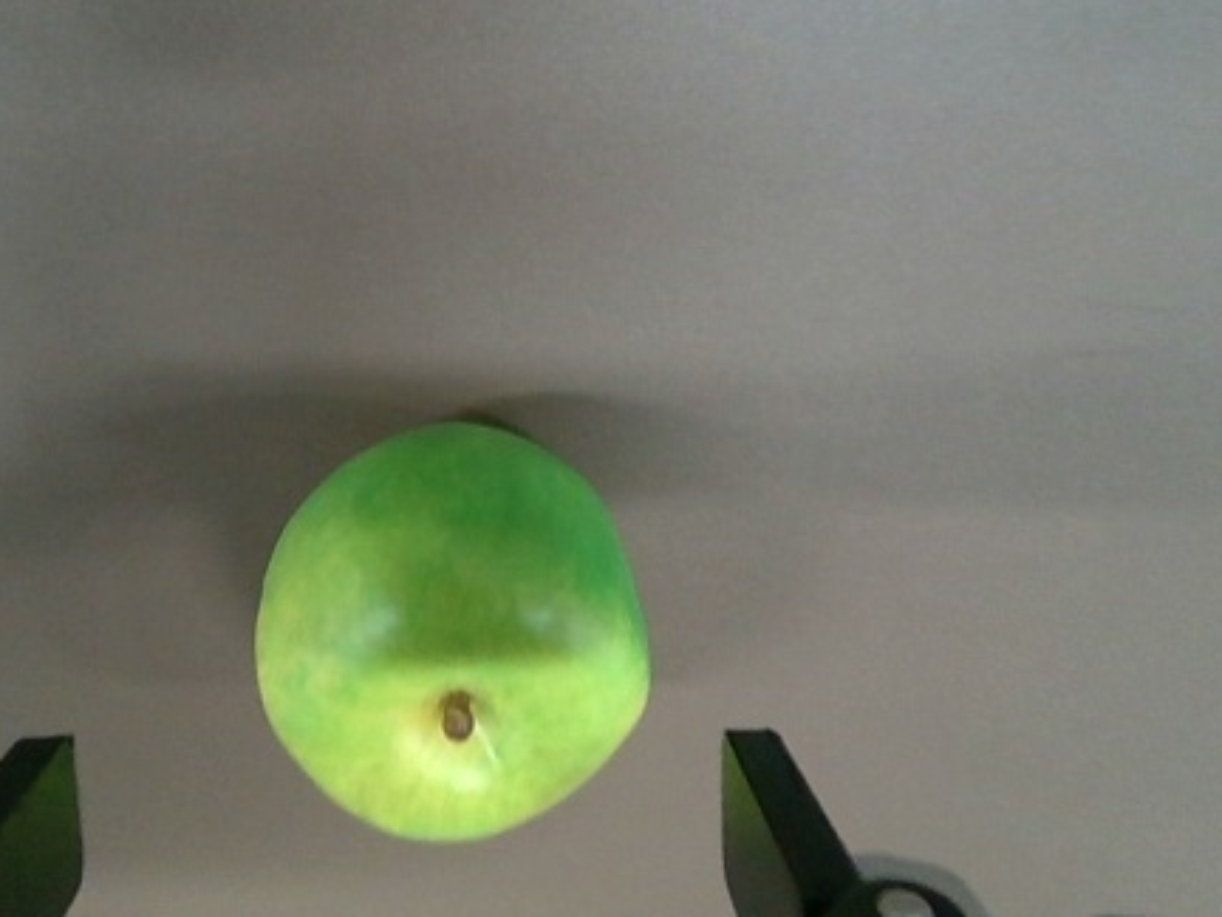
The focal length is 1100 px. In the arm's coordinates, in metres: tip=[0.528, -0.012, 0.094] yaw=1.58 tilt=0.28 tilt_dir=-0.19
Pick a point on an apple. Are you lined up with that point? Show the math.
Apple: pixel (454, 649)
Spot straight below the gripper: (422, 605)
Error right in the picture ≈ 0.005 m
Error up in the picture ≈ -0.008 m
Picture right, in the arm's axes = (cos(yaw), sin(yaw)) = (cos(1.58), sin(1.58)) = (-0.009, 1.000)
Picture up, in the arm's axes = (-sin(yaw), cos(yaw)) = (-1.000, -0.009)
Move = error right × picture right + error up × picture up = 0.005 × (-0.009, 1.000) + (-0.008) × (-1.000, -0.009) = (0.008, 0.005) m
Target = tip + move = (0.528, -0.012) + (0.008, 0.005) = (0.536, -0.007) m
Distance to move = √(0.008² + 0.005²) = 0.009 m
Lined up (within 0.02 m)? 0.009 < 0.02, so yes
